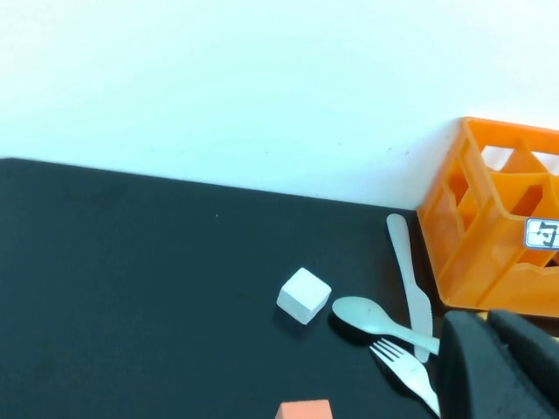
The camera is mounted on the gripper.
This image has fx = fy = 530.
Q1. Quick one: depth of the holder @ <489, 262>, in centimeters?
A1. About 47.0cm.

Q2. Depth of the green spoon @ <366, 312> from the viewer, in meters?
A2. The green spoon @ <366, 312> sits about 0.489m away.

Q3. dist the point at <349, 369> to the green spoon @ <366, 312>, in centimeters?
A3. Estimated: 5.6cm.

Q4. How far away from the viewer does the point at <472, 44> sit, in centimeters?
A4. The point at <472, 44> sits about 48.2cm away.

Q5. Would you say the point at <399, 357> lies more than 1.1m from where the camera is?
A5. nope

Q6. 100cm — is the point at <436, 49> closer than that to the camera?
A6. yep

